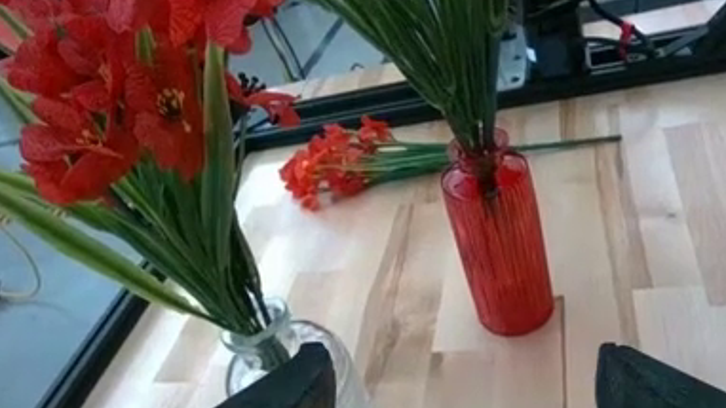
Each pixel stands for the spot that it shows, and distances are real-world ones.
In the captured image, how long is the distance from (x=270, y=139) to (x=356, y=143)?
17.1 centimetres

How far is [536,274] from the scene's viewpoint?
14.68 inches

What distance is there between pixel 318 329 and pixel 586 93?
424 mm

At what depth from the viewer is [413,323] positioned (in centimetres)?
42.9

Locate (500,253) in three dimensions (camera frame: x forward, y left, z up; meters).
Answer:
(0.359, -0.082, -0.029)

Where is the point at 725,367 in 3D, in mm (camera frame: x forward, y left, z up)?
(320, -202, -90)

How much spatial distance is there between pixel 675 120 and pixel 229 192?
0.449m

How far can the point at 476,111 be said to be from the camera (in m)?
0.316

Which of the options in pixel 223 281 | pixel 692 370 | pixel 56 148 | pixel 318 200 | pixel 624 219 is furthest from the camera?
pixel 318 200

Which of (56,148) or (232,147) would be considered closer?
(56,148)

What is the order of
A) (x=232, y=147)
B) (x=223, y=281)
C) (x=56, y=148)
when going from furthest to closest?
(x=223, y=281), (x=232, y=147), (x=56, y=148)

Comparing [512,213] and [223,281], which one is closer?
[223,281]

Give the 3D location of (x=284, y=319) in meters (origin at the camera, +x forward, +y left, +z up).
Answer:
(0.284, 0.036, -0.054)

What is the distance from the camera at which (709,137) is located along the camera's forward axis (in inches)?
19.32

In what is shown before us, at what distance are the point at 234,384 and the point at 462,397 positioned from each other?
14.2cm

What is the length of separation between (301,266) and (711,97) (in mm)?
394

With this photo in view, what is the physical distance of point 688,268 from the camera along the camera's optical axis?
1.269ft

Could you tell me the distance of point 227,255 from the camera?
0.243 meters

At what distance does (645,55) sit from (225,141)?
1.684 feet

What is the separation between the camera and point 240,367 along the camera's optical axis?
0.297 meters

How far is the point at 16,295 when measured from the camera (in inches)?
98.34

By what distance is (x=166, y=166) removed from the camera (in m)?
0.190

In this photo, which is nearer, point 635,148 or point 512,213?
point 512,213
